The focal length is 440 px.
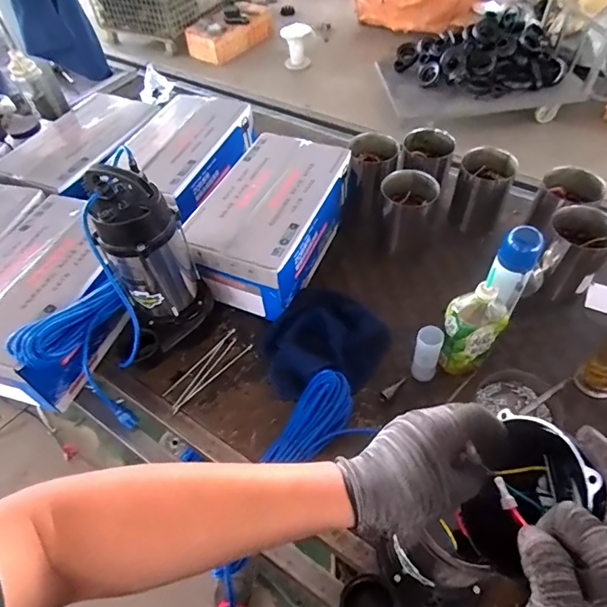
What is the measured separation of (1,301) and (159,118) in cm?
64.2

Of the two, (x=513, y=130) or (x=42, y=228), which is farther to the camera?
(x=513, y=130)

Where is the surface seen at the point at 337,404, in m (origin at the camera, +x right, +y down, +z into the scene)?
(0.060, 0.178, 0.775)

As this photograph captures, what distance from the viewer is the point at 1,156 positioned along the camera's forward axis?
1070 millimetres

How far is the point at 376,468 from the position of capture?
36.8 cm

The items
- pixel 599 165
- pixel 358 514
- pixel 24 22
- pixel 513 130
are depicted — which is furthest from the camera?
pixel 513 130

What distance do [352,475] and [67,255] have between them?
0.711 m

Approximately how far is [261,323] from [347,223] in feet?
1.229

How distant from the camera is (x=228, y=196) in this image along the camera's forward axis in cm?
93.7

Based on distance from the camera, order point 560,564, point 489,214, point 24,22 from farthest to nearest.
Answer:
1. point 489,214
2. point 24,22
3. point 560,564

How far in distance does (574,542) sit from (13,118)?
5.432 feet

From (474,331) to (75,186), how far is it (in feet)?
3.004

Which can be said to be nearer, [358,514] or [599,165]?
[358,514]

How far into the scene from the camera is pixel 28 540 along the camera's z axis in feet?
0.987

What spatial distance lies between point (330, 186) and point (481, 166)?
1.207ft

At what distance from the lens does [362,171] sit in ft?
3.455

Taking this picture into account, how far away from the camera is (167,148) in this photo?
106.6 cm

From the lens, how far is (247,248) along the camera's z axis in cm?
82.5

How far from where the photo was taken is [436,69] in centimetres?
255.1

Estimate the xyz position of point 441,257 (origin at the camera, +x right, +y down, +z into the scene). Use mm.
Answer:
(340, -114, 1088)

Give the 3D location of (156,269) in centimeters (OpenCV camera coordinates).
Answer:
(-24.2, -5.6, 72.4)

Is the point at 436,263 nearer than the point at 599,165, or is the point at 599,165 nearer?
the point at 436,263

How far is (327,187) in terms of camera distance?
3.054ft
